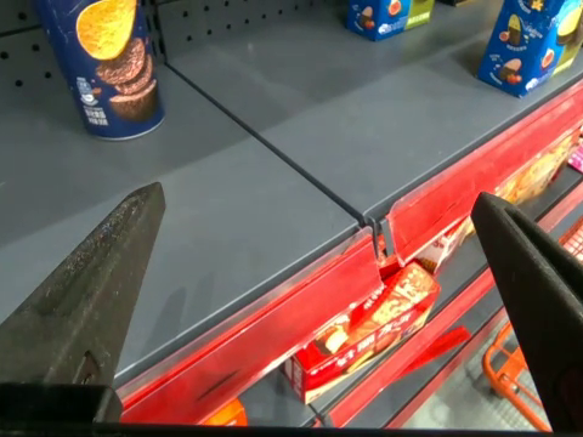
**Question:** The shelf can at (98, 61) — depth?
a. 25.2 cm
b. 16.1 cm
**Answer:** a.

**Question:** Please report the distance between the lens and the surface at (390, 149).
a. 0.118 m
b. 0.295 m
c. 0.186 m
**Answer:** b.

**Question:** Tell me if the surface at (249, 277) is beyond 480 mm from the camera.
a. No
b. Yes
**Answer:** a.

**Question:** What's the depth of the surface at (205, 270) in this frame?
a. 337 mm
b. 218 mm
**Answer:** b.

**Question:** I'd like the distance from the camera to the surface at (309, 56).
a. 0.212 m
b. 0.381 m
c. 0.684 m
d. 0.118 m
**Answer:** b.

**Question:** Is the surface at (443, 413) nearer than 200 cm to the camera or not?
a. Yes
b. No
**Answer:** a.

